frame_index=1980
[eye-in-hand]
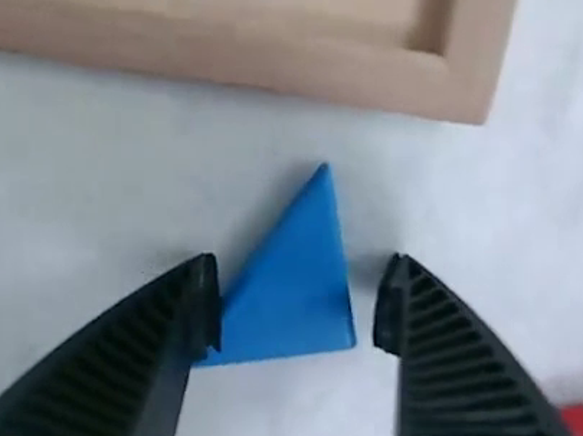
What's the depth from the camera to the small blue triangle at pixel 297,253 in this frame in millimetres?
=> Around 124 millimeters
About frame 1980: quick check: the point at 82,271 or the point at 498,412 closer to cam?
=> The point at 498,412
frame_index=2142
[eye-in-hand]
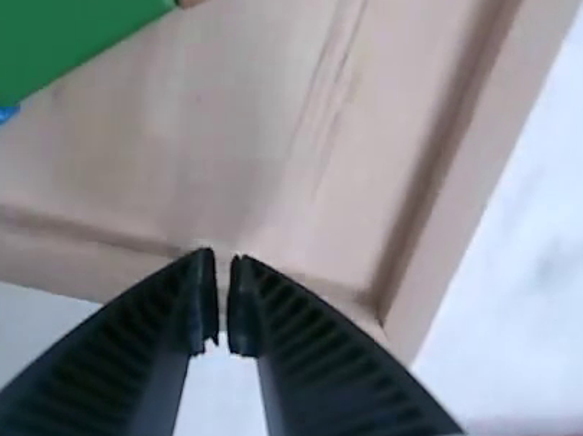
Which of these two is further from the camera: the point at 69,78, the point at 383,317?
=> The point at 383,317
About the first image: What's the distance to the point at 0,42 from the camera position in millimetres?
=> Around 114 millimeters
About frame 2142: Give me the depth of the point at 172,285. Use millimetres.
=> Around 118 millimeters
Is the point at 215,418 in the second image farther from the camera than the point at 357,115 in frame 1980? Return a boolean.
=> True
